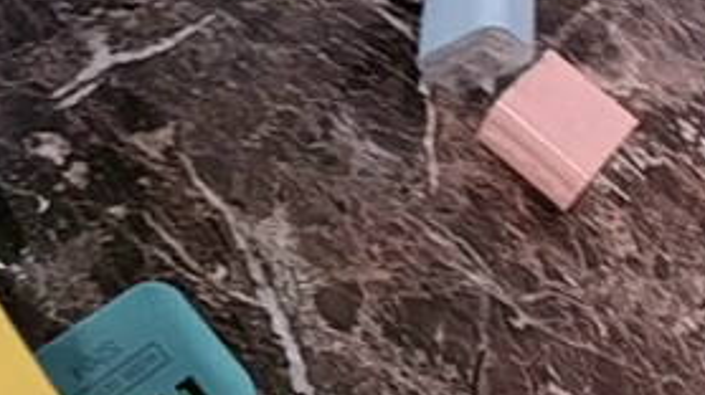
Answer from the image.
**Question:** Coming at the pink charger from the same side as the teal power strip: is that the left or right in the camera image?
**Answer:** Left

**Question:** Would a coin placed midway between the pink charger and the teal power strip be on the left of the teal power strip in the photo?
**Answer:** No

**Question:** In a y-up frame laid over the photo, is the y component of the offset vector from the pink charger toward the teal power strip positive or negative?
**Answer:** Negative

